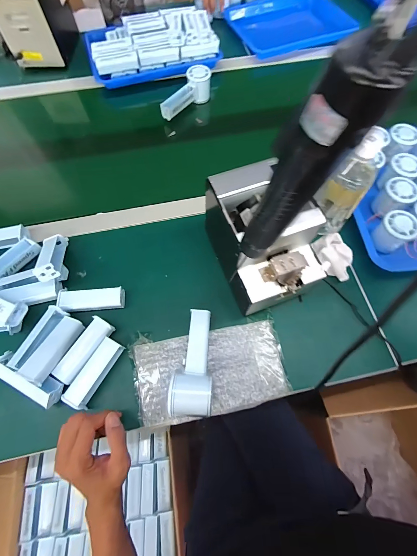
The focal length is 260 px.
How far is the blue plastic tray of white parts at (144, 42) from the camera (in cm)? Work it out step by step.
Opposite edges: (89, 62), (217, 35)
Real size ≈ 34.0 cm
Size in the image = √((217 - 89)² + (62 - 35)²) = 131 px
Distance = focal length × real size / size in the image = 260 × 34.0 / 131 = 67.5 cm
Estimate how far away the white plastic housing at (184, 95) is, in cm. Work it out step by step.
Opposite edges: (210, 68), (168, 121)
Real size ≈ 15.8 cm
Size in the image = √((210 - 168)² + (121 - 68)²) = 68 px
Distance = focal length × real size / size in the image = 260 × 15.8 / 68 = 60.4 cm
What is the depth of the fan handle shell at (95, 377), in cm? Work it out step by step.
Opposite edges: (115, 341), (71, 407)
Real size ≈ 12.2 cm
Size in the image = √((115 - 71)² + (407 - 341)²) = 79 px
Distance = focal length × real size / size in the image = 260 × 12.2 / 79 = 40.2 cm
